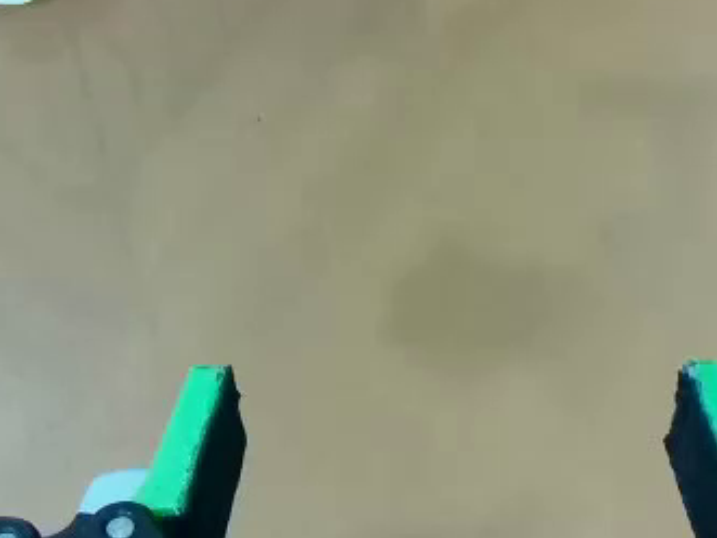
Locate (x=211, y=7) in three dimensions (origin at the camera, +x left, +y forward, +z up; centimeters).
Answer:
(6.3, 31.0, 10.6)

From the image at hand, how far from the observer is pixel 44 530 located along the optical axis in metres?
0.30

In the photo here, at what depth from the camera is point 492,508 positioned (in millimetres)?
310

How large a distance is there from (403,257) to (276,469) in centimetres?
10.0

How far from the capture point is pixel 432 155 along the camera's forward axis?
12.27 inches

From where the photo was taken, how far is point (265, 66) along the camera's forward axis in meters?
0.31

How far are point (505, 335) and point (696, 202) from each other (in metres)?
0.10

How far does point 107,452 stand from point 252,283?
0.09 m

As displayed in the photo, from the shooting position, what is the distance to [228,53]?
1.016ft

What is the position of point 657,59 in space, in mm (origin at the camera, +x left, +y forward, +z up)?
(-129, 314, 90)

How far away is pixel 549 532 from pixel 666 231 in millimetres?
137

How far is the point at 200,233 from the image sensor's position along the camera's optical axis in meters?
0.31

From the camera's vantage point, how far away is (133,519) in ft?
0.35

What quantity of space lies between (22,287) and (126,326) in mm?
48

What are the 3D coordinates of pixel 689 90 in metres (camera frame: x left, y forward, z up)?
(-0.144, 0.315, 0.077)

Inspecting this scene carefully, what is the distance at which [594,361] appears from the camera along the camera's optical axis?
31.2 centimetres

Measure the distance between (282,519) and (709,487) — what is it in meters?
0.22

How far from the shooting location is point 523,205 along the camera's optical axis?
0.31m
